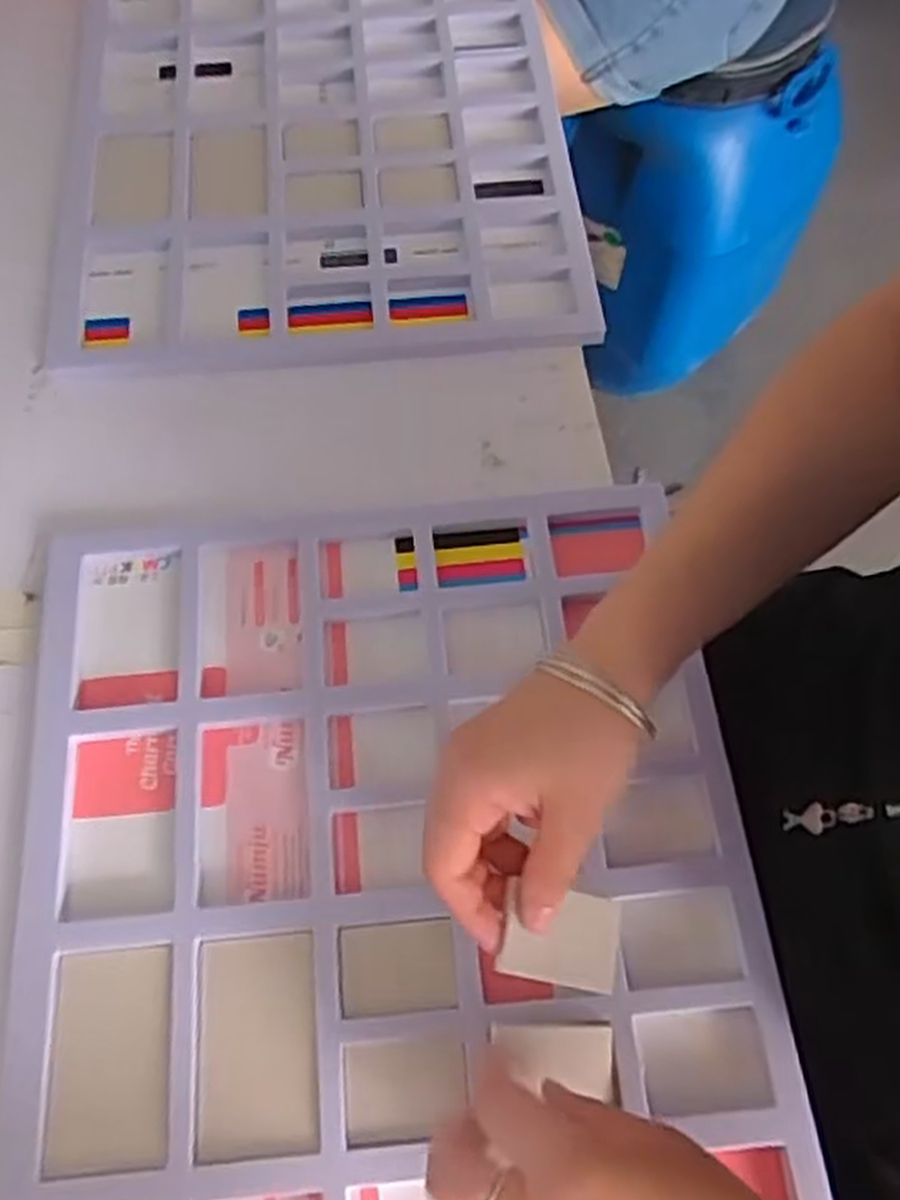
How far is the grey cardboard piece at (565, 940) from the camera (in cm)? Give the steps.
Edges: (503, 929), (620, 949)
Actual size ≈ 5.1 cm
Size in the image = √((620 - 503)² + (949 - 929)²) = 119 px
Focal length ≈ 930 px
Distance from the camera = focal length × actual size / size in the image = 930 × 5.1 / 119 = 39.9 cm
